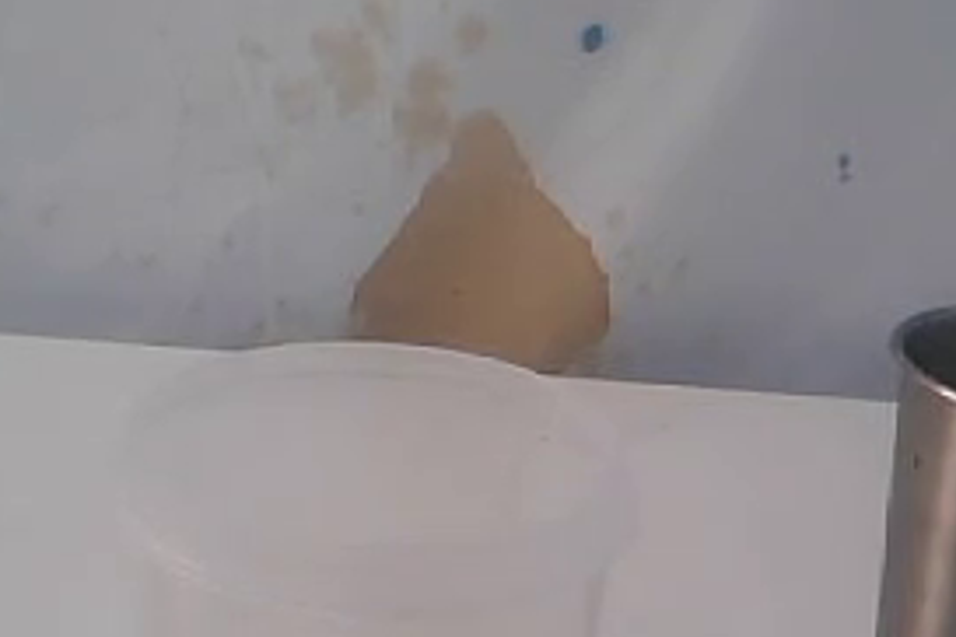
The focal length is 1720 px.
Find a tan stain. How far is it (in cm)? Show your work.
Position in the image: (485, 267)
Edge pixels: (410, 215), (599, 334)
Apparent size = √((599 - 410)² + (334 - 215)²) = 223 px
Real size ≈ 10.3 cm
Distance = focal length × real size / apparent size = 1720 × 10.3 / 223 = 79.4 cm
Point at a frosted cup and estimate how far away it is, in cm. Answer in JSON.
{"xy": [383, 530], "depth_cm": 30.6}
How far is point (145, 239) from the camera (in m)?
0.781
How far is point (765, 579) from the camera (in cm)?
59.5
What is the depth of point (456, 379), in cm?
35.1
